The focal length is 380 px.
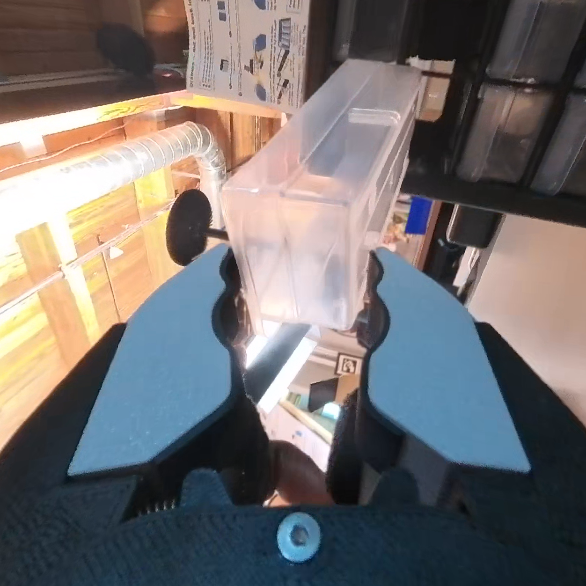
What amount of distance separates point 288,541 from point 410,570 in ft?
0.052

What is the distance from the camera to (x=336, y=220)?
10.8cm

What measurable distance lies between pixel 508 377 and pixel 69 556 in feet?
0.259

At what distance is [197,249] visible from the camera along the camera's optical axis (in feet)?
6.724

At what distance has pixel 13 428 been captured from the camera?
3.163 meters

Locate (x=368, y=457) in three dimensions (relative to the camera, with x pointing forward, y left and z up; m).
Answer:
(0.078, -0.016, -0.033)

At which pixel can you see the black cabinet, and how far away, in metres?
(559, 23), 0.190 metres

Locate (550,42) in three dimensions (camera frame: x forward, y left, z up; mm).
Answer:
(195, -141, 137)

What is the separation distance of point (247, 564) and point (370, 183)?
0.343ft

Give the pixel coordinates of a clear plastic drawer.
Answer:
[320,198]

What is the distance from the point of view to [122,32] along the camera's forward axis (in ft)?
8.416

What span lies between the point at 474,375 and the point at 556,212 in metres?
0.206

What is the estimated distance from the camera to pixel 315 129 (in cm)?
14.2

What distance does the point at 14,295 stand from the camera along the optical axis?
2.865 metres

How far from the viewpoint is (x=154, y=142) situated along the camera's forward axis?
2729mm

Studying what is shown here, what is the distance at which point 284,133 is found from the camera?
0.457ft
